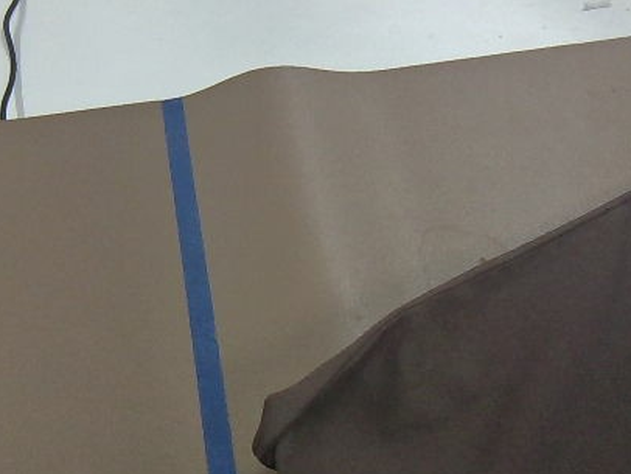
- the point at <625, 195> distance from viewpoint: 328 mm.
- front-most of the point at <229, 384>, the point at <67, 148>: The point at <229, 384>.
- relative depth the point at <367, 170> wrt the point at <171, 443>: 70 mm.
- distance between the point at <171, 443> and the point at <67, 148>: 153 mm.
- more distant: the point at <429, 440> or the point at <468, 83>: The point at <468, 83>.
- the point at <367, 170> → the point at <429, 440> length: 129 mm.
